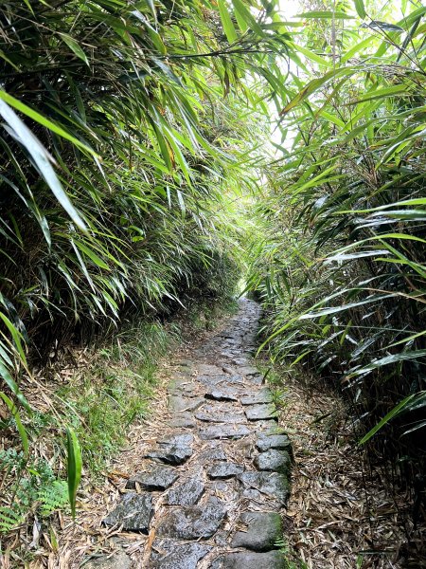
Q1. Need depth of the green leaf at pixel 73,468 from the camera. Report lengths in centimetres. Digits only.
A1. 92.4

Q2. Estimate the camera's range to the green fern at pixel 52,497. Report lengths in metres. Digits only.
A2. 1.694

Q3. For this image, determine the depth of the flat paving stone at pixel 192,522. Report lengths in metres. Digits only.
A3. 1.883

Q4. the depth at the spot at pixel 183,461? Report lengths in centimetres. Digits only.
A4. 240.7

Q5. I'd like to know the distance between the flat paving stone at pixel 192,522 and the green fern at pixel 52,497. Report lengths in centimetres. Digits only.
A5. 68.1

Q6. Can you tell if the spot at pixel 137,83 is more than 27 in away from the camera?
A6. yes

